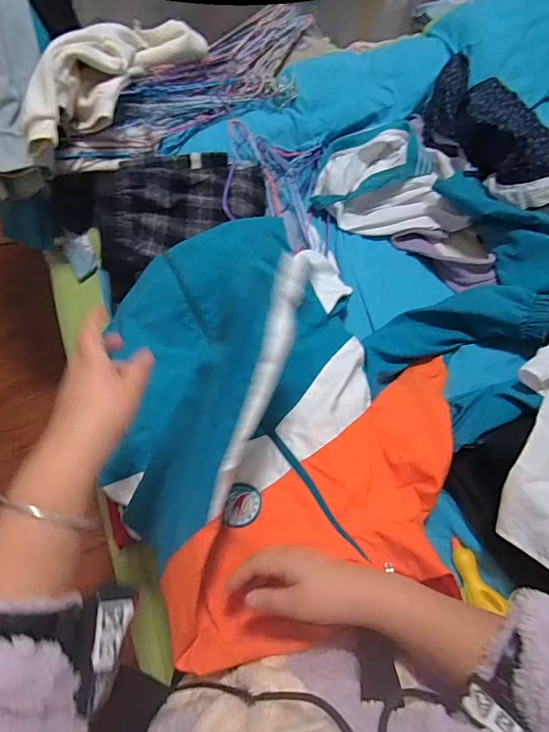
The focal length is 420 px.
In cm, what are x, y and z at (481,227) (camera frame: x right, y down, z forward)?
(37.7, -25.3, 76.9)

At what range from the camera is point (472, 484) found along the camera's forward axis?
0.57m

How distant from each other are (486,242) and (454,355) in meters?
0.23

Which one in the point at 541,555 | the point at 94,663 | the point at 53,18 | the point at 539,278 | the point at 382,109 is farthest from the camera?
the point at 382,109

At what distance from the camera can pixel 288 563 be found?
15.37 inches

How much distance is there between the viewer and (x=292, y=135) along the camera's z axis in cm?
92.3

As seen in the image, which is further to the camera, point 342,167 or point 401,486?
point 342,167

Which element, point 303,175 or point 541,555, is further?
point 303,175

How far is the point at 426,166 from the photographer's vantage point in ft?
2.67

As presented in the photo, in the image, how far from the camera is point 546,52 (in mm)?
966

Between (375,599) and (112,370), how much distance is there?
301mm

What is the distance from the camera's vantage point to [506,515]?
0.51m

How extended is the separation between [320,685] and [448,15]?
1.31 m

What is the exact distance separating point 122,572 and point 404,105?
1.10m

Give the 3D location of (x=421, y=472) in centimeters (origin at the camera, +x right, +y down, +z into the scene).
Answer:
(19.7, 14.3, 56.7)

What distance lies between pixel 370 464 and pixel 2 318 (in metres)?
1.50

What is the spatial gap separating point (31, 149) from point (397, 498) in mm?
784

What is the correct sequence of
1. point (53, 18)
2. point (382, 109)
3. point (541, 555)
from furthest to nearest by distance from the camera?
point (382, 109) → point (53, 18) → point (541, 555)

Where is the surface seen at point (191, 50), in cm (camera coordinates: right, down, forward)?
(-17.5, -66.5, 88.7)

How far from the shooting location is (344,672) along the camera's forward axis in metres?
0.35

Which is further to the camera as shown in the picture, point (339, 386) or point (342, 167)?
point (342, 167)

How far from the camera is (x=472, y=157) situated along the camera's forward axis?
2.568 ft

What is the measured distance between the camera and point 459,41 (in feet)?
3.14
